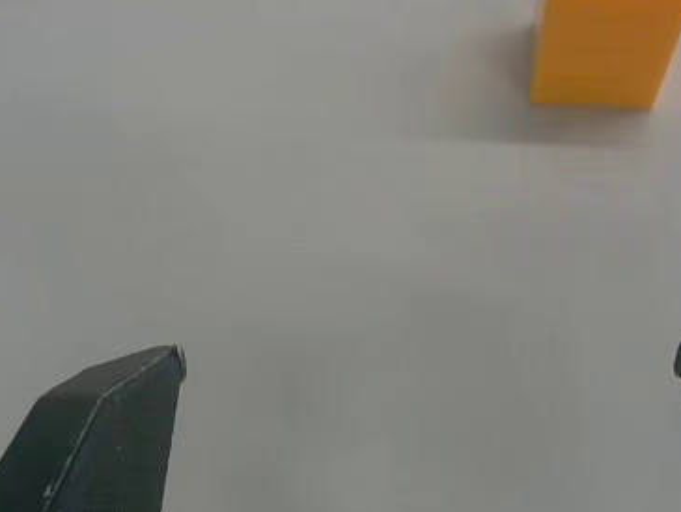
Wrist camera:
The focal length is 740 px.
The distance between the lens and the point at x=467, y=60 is twenty centimetres.
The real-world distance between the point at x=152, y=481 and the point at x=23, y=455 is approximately two centimetres.
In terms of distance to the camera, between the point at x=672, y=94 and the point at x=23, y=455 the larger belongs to the point at x=672, y=94.
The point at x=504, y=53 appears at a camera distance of twenty centimetres.
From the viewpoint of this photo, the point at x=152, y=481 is eight centimetres away.
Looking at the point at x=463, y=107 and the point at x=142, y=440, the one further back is the point at x=463, y=107.
